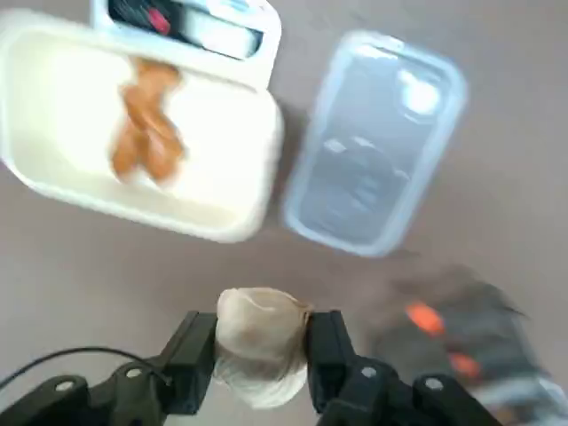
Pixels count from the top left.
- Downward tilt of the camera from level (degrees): 68 degrees
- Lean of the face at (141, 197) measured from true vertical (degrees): 1 degree
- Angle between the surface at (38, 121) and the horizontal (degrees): 86 degrees
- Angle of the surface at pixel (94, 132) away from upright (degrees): 81 degrees
